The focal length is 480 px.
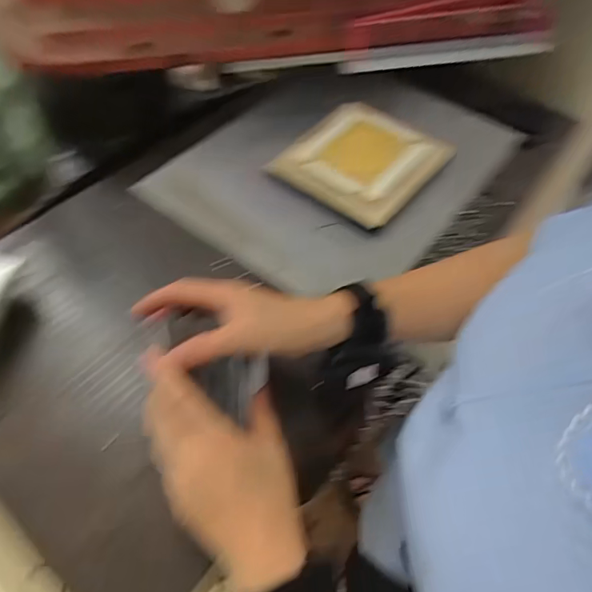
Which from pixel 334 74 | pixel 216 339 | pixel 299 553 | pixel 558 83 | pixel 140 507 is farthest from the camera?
pixel 558 83

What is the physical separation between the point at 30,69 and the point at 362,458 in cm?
112.5

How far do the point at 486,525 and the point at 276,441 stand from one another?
0.147 metres

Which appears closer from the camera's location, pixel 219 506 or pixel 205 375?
pixel 219 506

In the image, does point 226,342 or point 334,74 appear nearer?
point 226,342

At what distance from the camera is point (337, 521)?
1.168 meters

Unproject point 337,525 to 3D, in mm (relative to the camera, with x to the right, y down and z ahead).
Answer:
(100, 557, 1161)

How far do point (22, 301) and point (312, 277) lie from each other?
0.308 m

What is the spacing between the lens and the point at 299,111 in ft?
2.243

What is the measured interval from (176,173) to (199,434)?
0.369m

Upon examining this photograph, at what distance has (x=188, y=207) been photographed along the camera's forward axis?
55.4cm

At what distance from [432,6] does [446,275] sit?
1.645ft

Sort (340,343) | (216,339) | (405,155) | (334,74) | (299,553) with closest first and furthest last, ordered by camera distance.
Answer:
(299,553) → (216,339) → (340,343) → (405,155) → (334,74)

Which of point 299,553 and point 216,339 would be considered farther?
point 216,339

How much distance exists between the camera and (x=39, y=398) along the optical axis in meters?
0.475

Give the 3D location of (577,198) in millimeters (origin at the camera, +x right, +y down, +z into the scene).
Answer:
(476, -166, 809)

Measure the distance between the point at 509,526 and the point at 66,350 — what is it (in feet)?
1.413

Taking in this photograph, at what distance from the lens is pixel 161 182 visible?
571 millimetres

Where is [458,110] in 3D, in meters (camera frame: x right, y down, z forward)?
(0.244, -0.277, 0.716)

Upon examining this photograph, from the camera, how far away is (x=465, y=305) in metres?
0.418

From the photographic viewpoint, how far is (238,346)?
36.9 cm

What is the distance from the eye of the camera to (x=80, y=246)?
54.0 cm

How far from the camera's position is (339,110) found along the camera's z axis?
657 mm
